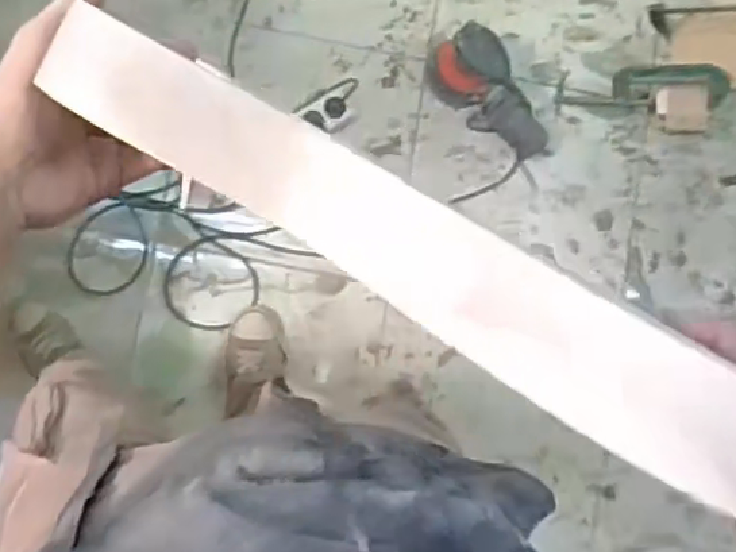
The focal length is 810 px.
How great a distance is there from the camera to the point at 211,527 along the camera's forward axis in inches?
15.12

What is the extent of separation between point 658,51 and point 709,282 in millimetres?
406

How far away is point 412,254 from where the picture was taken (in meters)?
0.331

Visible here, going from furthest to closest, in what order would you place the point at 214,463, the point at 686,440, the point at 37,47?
the point at 214,463 > the point at 37,47 > the point at 686,440

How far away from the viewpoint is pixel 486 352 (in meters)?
0.318

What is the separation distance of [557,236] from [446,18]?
0.414 m

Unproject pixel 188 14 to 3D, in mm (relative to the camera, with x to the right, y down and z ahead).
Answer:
(-306, -445, 1322)

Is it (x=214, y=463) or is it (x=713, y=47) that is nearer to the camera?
(x=214, y=463)

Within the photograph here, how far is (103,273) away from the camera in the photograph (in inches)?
50.66

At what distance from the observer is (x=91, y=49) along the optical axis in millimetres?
341

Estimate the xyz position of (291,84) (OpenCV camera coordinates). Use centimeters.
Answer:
(-13.1, -32.2, 133.2)

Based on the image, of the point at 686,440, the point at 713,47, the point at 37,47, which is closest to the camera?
the point at 686,440

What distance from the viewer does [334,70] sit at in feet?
4.407

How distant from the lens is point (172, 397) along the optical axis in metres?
1.298

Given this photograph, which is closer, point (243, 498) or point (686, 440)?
point (686, 440)

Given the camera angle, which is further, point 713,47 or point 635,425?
point 713,47

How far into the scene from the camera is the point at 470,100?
1.344 meters

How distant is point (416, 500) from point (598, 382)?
15.1 cm

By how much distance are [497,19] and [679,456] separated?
1.201 meters

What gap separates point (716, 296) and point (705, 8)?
19.11 inches

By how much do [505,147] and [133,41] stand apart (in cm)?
109.3

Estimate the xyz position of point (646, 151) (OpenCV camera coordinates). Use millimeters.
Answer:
(461, -212, 1404)

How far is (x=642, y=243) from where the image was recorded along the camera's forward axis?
144.5cm
